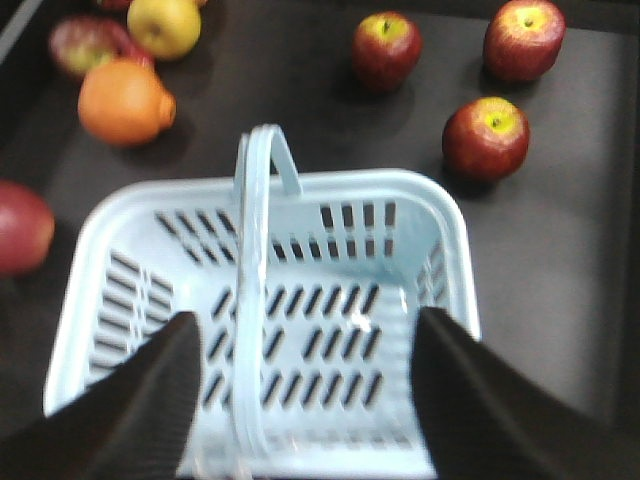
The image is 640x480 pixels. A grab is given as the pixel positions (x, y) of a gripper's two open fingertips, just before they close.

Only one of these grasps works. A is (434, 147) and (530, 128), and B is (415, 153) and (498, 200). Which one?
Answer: A

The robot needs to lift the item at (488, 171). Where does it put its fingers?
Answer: [[435, 135], [533, 156]]

